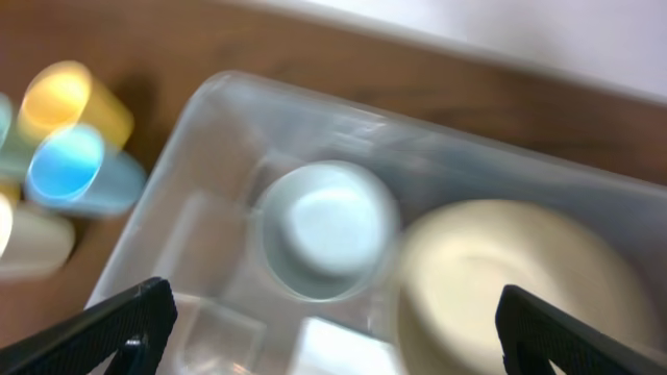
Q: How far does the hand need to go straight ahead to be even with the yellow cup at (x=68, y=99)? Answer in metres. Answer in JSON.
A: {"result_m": 0.308}
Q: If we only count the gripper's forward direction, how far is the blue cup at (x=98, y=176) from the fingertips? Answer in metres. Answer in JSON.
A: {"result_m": 0.215}
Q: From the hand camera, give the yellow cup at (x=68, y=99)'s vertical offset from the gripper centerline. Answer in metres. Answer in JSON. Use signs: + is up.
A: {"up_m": 0.004}
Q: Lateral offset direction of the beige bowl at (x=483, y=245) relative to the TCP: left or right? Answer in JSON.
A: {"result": "right"}
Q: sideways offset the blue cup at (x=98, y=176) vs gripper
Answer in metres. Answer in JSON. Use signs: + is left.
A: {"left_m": 0.218}
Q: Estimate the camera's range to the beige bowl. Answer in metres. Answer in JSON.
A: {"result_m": 0.256}
